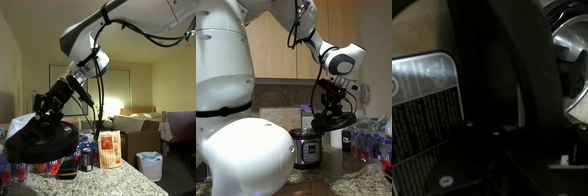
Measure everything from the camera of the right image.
<question>Report the depth value at the surface at x=404, y=53. I need it in inches. Number only.</question>
<answer>5.1</answer>
<question>Could you estimate how far the surface at x=564, y=27 is from the camera, in inches? Number only.</question>
<answer>12.8</answer>
<question>How far back from the lens is the surface at x=546, y=104, in inches? Number only.</question>
<answer>4.8</answer>
<question>how about the surface at x=562, y=168, is it farther than 5.4 inches from the camera
Yes or no?</question>
<answer>No</answer>
<question>What's the camera depth reading for the surface at x=559, y=102, in inches? Number only.</question>
<answer>4.9</answer>
